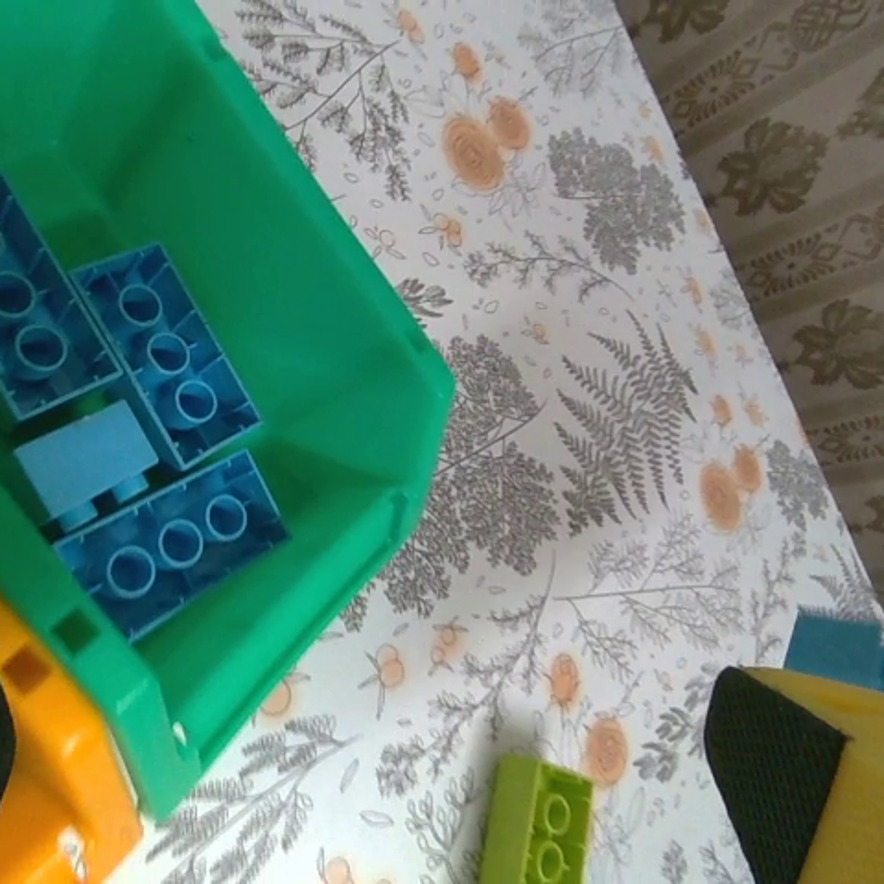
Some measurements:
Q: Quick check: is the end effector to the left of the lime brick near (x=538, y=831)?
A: Yep.
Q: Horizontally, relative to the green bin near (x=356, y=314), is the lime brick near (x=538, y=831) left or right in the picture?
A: right
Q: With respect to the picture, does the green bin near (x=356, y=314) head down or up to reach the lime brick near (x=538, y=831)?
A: down
